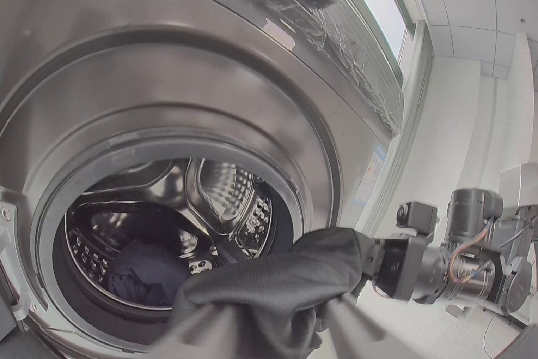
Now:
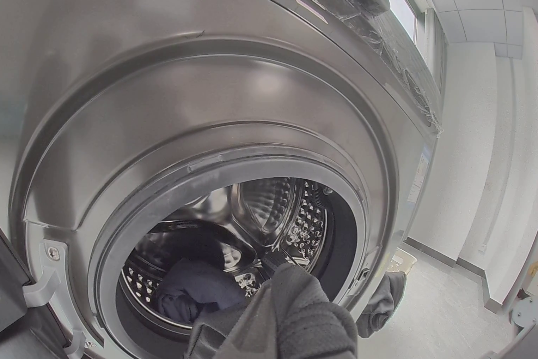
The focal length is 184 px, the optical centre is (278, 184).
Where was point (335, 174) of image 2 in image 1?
[263, 162]
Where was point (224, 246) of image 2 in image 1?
[181, 232]
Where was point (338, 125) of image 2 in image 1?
[268, 114]
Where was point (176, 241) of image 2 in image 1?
[132, 223]
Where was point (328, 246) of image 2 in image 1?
[272, 238]
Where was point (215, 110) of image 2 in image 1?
[140, 93]
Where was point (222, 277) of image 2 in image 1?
[173, 261]
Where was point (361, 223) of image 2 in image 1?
[296, 216]
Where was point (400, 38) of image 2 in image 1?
[354, 34]
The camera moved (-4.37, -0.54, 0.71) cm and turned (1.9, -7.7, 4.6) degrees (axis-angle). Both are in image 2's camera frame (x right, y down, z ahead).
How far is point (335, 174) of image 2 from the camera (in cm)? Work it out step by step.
In image 1: (263, 162)
Lens distortion: small
Corrected for the turn = (263, 162) rotated by (-1.9, 7.7, -4.6) degrees = (286, 168)
Parallax in x = 286 - 335 = -49 px
Pixels from centre = 286 - 278 = 8 px
Depth = (focal length × move right - pixels from centre × move ahead) / parallax = (184 × (-4.37) - 8 × 0.71) / (-49) = (-804.08 - 5.68) / (-49) = -809.76 / (-49) = 16.5 cm
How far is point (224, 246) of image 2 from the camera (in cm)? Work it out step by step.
In image 1: (181, 232)
Lens distortion: too large to triangulate
Depth ≈ 46.7 cm
